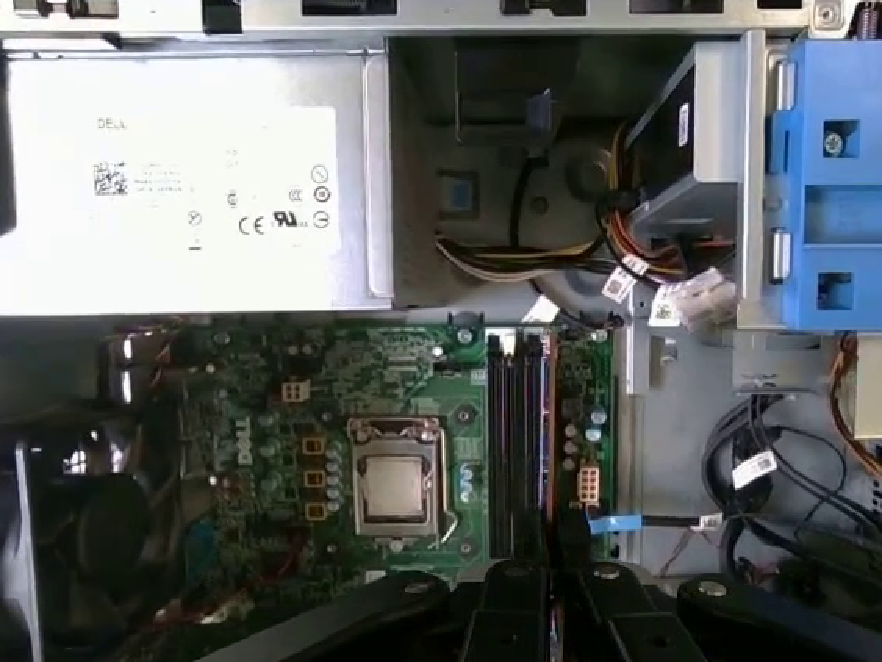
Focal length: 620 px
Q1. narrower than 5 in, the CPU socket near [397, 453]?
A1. yep

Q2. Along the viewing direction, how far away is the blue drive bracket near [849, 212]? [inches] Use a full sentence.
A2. In camera coordinates, the blue drive bracket near [849, 212] has a depth of 7.2 in.

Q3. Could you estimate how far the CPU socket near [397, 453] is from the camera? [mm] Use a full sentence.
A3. The camera sees the CPU socket near [397, 453] at a depth of 337 mm.

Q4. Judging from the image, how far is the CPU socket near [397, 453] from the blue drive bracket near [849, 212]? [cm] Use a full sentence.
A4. The CPU socket near [397, 453] and the blue drive bracket near [849, 212] sit about 24.1 cm from each other.

